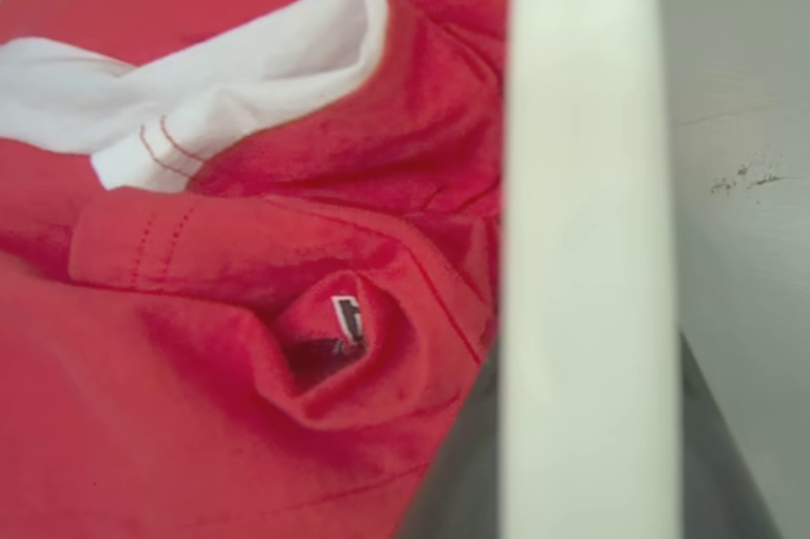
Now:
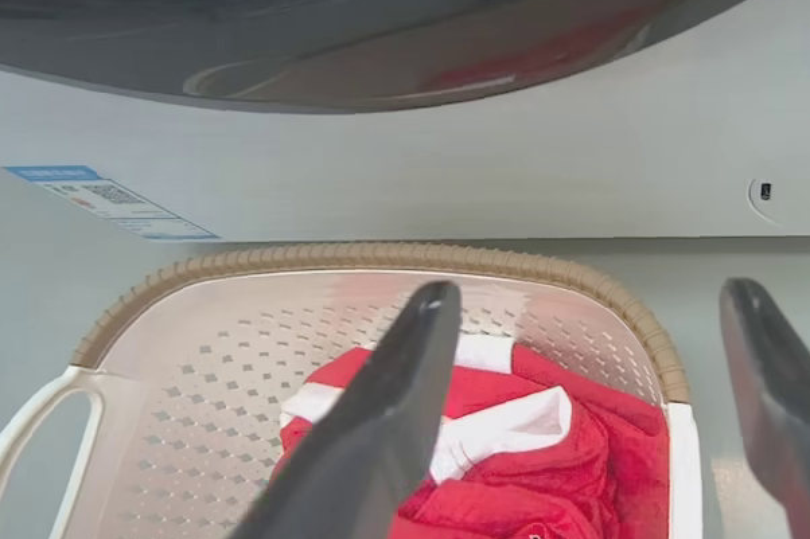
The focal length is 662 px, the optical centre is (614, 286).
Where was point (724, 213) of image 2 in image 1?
out of view
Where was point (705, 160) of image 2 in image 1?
out of view
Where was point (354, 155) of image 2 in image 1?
out of view
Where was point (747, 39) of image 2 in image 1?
out of view
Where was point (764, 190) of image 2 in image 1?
out of view
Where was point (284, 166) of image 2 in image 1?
out of view
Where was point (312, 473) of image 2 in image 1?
on the gripper
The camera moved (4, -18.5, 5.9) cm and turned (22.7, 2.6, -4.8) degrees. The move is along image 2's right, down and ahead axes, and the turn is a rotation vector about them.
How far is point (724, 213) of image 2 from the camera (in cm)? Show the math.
Match in image 1: out of view, so can't triangulate
Depth by eye ≈ 35.2 cm
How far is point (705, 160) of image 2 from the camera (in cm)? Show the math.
Match in image 1: out of view, so can't triangulate
Depth by eye ≈ 31.0 cm
